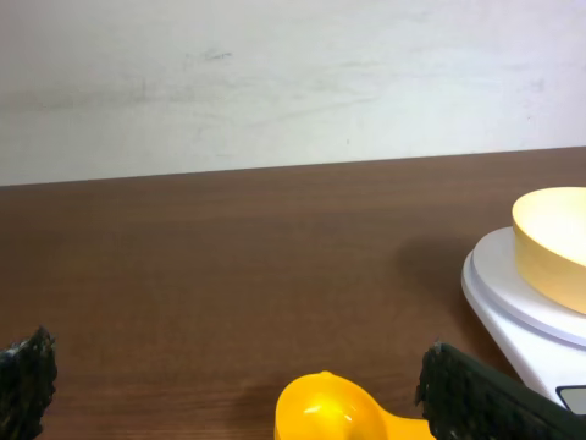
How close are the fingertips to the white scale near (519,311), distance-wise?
Approx. 10.7 in
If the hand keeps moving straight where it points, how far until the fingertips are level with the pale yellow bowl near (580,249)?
Approx. 8.0 in
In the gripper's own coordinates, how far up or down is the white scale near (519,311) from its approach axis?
4.3 in down
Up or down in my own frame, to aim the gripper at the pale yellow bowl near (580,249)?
Down
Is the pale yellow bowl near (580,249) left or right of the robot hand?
Right
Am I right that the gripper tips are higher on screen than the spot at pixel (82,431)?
Yes
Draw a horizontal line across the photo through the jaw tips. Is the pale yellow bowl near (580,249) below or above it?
Above
